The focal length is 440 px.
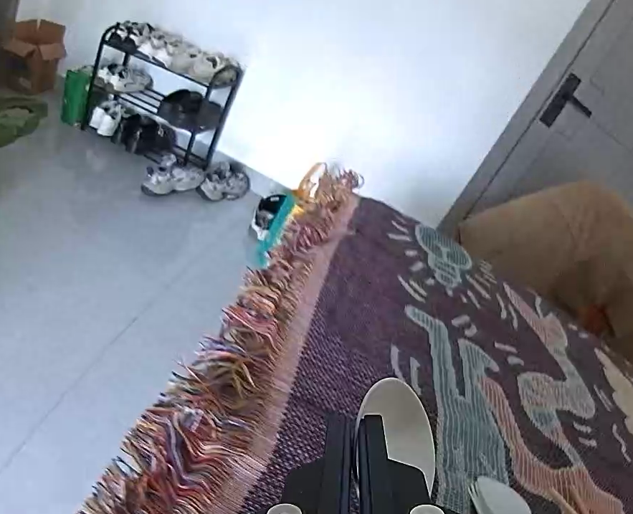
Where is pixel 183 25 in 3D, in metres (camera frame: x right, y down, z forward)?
(-0.562, -0.979, 1.612)

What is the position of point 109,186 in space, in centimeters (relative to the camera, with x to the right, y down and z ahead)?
(-76.4, -27.8, 149.5)

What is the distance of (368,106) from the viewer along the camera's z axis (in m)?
1.580

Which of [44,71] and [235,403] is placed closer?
[235,403]

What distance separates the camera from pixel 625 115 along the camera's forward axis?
1266 millimetres

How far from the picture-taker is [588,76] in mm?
1260

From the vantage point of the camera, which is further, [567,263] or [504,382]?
[567,263]

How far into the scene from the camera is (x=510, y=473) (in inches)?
9.77

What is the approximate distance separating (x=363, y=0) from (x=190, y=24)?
2.328ft

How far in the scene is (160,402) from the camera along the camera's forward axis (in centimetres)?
19.2

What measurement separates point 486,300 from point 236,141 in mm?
1564

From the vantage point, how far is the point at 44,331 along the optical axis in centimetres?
95.5

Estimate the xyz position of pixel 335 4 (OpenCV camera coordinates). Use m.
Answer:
(0.052, -0.932, 1.434)

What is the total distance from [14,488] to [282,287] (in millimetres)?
802

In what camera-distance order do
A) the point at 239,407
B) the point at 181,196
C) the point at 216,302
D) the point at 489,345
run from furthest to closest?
the point at 181,196, the point at 216,302, the point at 489,345, the point at 239,407

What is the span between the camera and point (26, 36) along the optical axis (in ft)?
5.455

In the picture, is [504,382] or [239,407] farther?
[504,382]

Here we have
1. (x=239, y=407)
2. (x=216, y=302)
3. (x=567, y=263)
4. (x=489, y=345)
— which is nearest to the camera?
(x=239, y=407)

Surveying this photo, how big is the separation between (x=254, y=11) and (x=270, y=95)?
359 millimetres

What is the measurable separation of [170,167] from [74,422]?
100.5 cm

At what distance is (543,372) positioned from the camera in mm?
366

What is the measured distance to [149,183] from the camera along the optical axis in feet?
4.877

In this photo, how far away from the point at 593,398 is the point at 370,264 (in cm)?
27.3
